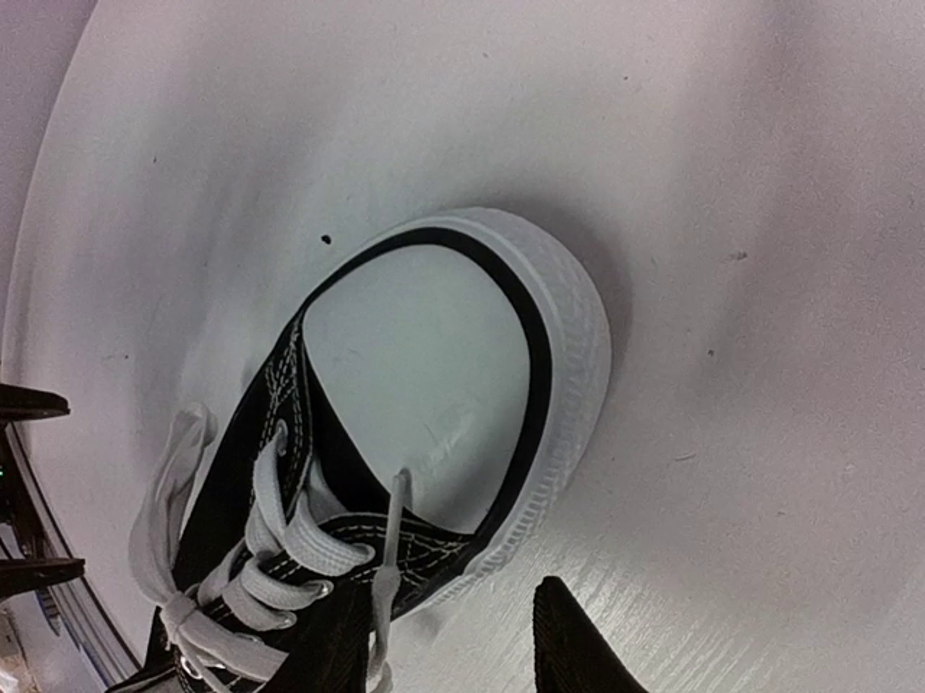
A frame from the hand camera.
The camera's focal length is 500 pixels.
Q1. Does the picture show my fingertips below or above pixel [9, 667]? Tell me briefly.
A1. In the picture, the fingertips are above pixel [9, 667].

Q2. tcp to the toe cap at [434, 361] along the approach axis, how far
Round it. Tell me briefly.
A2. 1 inch from the fingertips.

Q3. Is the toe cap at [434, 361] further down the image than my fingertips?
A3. No.

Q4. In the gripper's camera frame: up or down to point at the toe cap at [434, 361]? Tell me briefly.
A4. Up, as the camera sees it.

